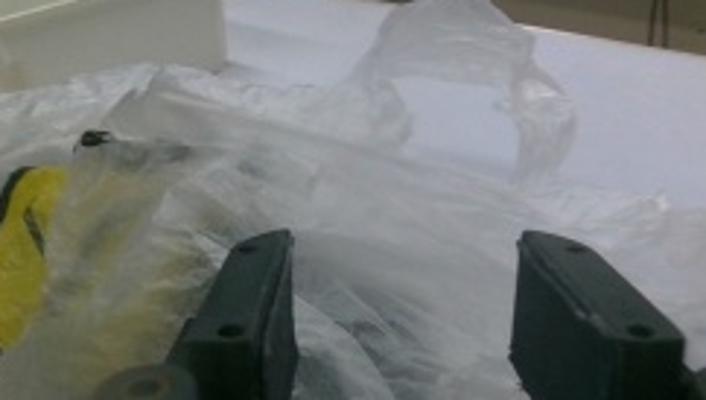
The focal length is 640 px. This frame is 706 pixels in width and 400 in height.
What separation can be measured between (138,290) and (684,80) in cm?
39.9

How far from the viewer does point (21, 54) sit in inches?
14.76

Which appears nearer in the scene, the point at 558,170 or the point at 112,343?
the point at 112,343

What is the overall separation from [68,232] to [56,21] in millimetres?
271

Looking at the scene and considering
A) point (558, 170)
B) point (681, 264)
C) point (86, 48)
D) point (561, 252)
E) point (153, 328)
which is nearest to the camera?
point (561, 252)

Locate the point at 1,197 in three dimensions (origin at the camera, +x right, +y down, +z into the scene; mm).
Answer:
(-110, -1, 197)

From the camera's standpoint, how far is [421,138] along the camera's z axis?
0.376 meters

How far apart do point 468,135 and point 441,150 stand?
0.95 inches

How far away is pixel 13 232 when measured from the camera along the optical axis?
7.21 inches

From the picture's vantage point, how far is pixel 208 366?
0.071m

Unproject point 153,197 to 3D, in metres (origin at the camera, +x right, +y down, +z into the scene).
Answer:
(-0.049, -0.001, 0.156)

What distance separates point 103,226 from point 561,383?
117mm

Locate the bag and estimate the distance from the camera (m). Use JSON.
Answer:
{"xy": [214, 229], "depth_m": 0.146}

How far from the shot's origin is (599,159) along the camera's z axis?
34.0cm

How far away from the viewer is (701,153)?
0.336 metres

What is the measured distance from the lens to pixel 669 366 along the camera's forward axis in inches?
2.74

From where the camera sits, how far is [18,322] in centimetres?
17.1
